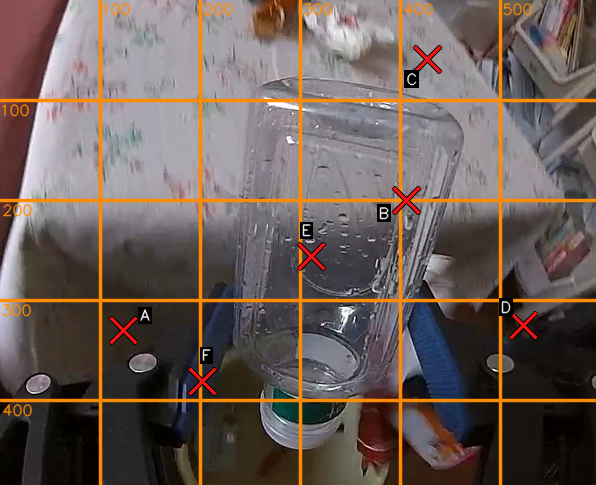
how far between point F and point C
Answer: 17.3 inches
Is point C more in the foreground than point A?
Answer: no
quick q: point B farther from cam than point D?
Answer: no
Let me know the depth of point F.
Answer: 3.3 inches
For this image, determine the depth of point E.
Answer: 4.0 inches
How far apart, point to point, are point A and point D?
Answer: 35.2 inches
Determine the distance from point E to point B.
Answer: 1.2 inches
